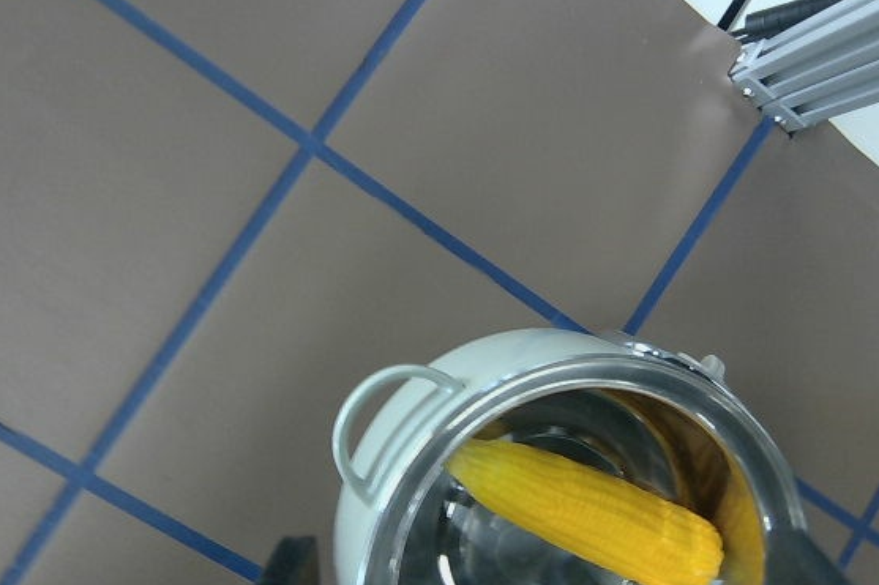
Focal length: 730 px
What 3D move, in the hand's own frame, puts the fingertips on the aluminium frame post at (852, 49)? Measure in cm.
20.6 cm right, 16.8 cm up and 28.3 cm forward to reach the aluminium frame post at (852, 49).
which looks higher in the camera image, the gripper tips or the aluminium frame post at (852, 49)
In the camera image, the aluminium frame post at (852, 49) appears higher than the gripper tips.
